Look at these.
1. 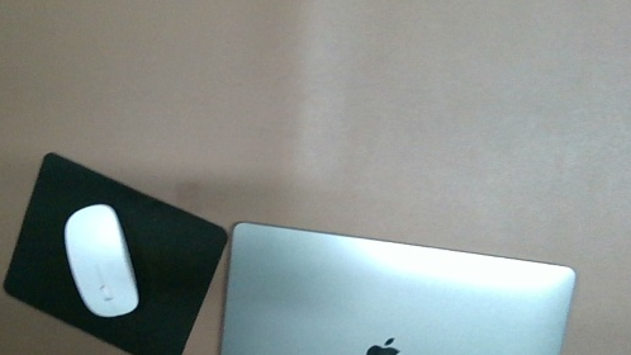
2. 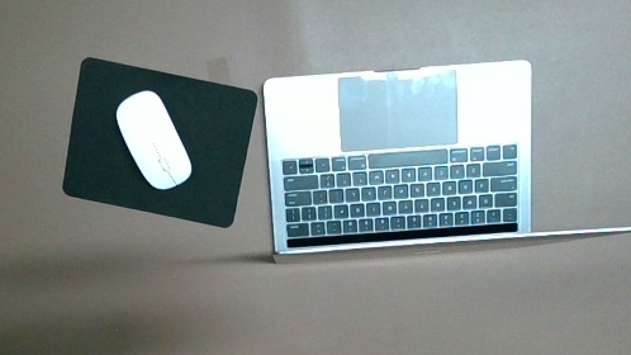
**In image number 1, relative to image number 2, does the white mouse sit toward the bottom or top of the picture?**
Bottom.

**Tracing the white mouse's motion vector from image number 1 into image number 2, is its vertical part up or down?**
Up.

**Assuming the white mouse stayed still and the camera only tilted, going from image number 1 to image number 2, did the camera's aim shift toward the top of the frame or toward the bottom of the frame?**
Toward the bottom of the frame.

